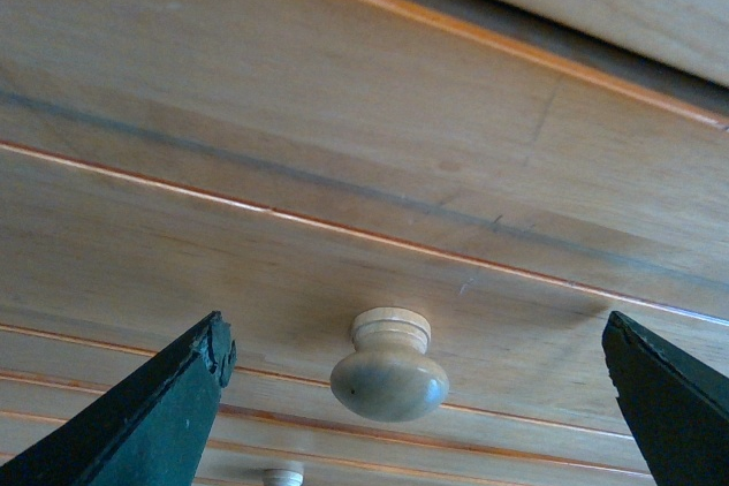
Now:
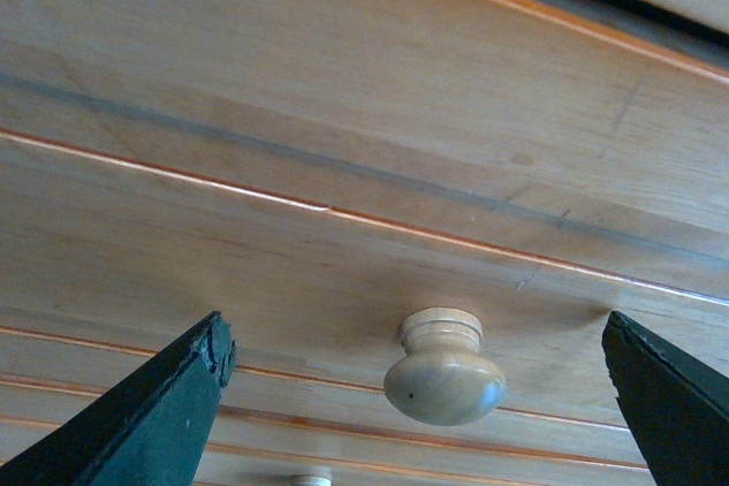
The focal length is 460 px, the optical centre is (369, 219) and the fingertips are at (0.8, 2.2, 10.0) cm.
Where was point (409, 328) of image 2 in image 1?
[358, 327]
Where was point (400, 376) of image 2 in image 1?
[342, 372]
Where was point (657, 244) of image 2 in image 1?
[590, 250]
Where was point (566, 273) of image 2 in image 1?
[506, 276]
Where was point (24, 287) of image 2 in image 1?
out of view
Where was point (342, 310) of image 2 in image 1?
[294, 308]
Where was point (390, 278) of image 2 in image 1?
[337, 277]
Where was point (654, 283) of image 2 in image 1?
[594, 288]
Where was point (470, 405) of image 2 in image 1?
[410, 403]
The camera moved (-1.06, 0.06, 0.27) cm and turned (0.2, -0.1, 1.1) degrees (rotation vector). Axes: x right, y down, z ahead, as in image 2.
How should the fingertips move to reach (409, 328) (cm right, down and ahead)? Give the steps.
In image 1: (358, 327)
Lens distortion: small
Without the rotation = (358, 327) rotated by (-0.2, 0.1, -1.1) degrees = (361, 329)
Parallax in x = 361 − 409 = -48 px
Pixels from centre = 361 − 369 = -8 px
Depth = (focal length × move right − pixels from centre × move ahead) ÷ parallax = (460 × (-1.06) − (-8) × 0.27) ÷ (-48) = (-487.6 − (-2.16)) ÷ (-48) = -485.44 ÷ (-48) = 10.1 cm
Right of the camera = (x − centre x) × depth ÷ focal length = (409 − 369) × 10.1 ÷ 460 = 0.9 cm
Down from the camera = (y − centre y) × depth ÷ focal length = (328 − 219) × 10.1 ÷ 460 = 2.4 cm
From the fingertips = (right, down, depth) − fingertips = (0.9, 2.4, 10.1) − (0.8, 2.2, 10.0) = (0.1, 0.2, 0.1) cm
Would the fingertips close on that exact spot? yes
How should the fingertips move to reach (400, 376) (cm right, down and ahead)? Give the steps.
In image 1: (342, 372)
Lens distortion: small
Without the rotation = (342, 372) rotated by (-0.2, 0.1, -1.1) degrees = (346, 374)
Parallax in x = 346 − 400 = -54 px
Pixels from centre = 346 − 369 = -23 px
Depth = (focal length × move right − pixels from centre × move ahead) ÷ parallax = (460 × (-1.06) − (-23) × 0.27) ÷ (-54) = (-487.6 − (-6.21)) ÷ (-54) = -481.39 ÷ (-54) = 8.9 cm
Right of the camera = (x − centre x) × depth ÷ focal length = (400 − 369) × 8.9 ÷ 460 = 0.6 cm
Down from the camera = (y − centre y) × depth ÷ focal length = (376 − 219) × 8.9 ÷ 460 = 3.0 cm
From the fingertips = (right, down, depth) − fingertips = (0.6, 3.0, 8.9) − (0.8, 2.2, 10.0) = (-0.2, 0.8, -1.1) cm
Would the fingertips close on that exact spot? yes
